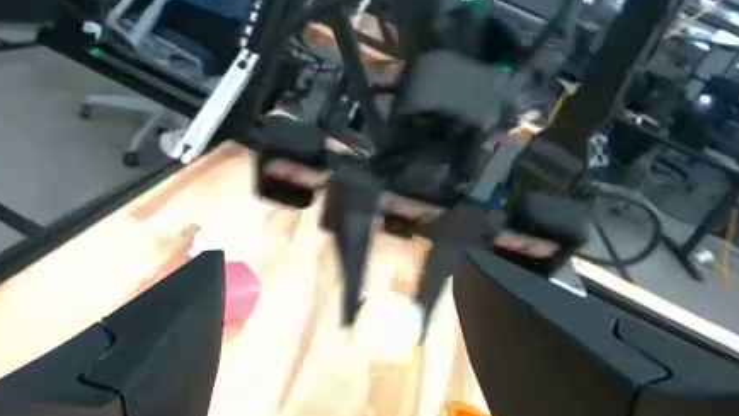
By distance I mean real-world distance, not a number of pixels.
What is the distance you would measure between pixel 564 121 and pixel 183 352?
566 mm

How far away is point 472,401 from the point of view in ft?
1.439

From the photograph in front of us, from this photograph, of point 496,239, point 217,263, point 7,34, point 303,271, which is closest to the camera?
point 217,263

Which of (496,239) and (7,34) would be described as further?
(7,34)

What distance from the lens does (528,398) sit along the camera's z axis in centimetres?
8.4

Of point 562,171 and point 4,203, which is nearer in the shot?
point 562,171

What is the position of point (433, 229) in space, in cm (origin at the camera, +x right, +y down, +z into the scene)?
(3.4, 1.1, 31.6)

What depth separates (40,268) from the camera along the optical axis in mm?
341

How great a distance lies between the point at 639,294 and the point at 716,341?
9.5cm

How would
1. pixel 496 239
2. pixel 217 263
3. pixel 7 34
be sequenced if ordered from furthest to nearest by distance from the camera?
pixel 7 34 → pixel 496 239 → pixel 217 263

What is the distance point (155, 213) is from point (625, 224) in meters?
3.908

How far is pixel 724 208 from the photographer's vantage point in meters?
3.926

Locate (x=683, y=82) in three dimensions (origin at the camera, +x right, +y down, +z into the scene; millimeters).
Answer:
(1970, -799, 3735)

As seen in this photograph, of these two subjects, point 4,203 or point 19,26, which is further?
point 19,26

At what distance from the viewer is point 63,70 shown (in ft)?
8.257

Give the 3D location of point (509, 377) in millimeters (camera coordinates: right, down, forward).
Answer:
(21, 26, 89)

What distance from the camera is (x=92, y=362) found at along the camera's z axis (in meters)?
0.062

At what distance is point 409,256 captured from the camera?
0.603 metres

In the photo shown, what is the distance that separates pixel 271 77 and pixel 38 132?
5.817ft

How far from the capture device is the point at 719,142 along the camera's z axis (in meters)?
3.854

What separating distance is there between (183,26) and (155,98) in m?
1.537

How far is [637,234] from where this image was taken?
3836 mm

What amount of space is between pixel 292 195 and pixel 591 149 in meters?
0.374
